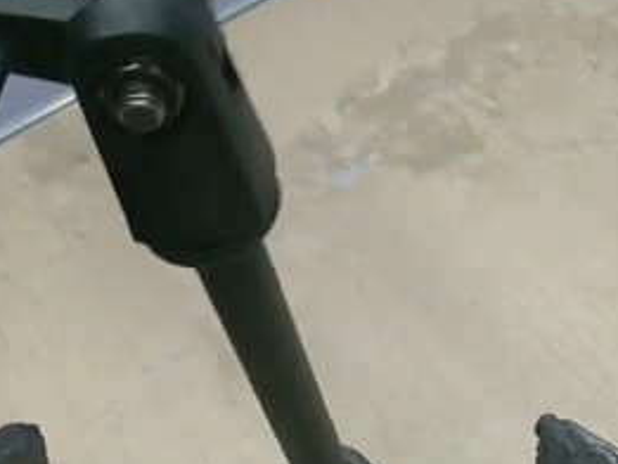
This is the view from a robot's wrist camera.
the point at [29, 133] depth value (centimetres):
57.4
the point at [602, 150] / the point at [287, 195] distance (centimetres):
14.5
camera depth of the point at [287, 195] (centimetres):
49.3
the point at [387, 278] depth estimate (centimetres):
44.6
